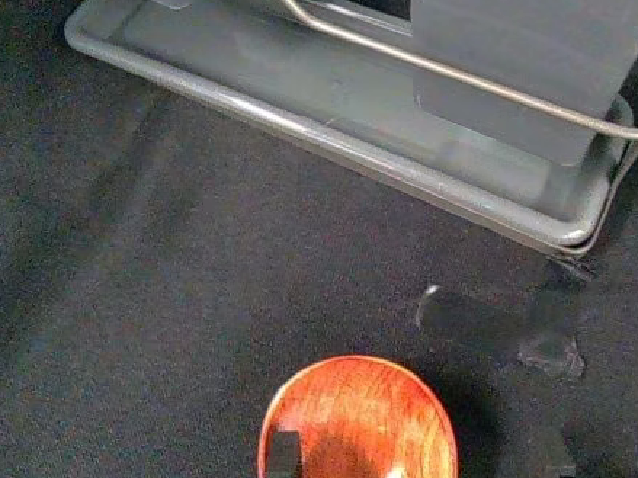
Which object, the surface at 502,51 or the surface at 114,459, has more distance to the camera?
the surface at 114,459
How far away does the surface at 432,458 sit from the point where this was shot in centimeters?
approximately 17.5 cm
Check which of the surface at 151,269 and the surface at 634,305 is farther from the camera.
the surface at 151,269
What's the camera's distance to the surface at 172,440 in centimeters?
approximately 21.9 cm
